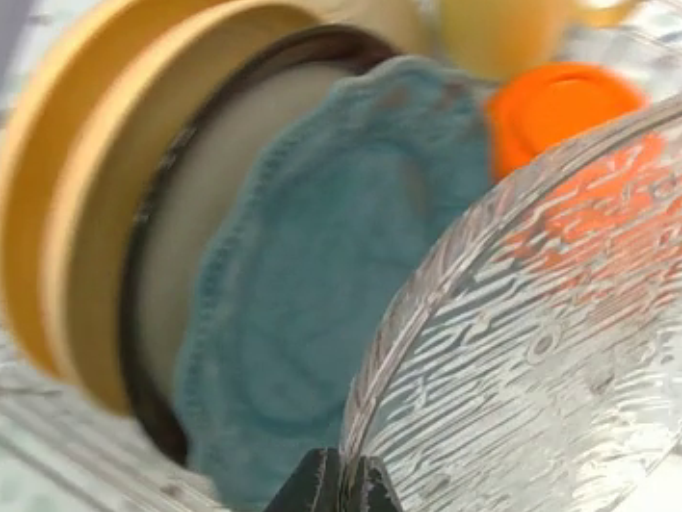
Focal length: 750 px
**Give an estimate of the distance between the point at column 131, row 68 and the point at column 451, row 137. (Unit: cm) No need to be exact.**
About 14cm.

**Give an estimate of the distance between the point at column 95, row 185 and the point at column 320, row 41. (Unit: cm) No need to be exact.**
About 10cm.

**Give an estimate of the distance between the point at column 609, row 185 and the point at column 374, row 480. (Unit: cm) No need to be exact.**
About 8cm.

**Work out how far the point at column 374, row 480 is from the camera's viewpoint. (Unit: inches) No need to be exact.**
Maybe 5in.

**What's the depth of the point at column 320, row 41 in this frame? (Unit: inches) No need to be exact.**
The point at column 320, row 41 sits about 12in away.

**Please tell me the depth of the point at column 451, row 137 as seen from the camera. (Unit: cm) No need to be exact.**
I'd say 34cm.

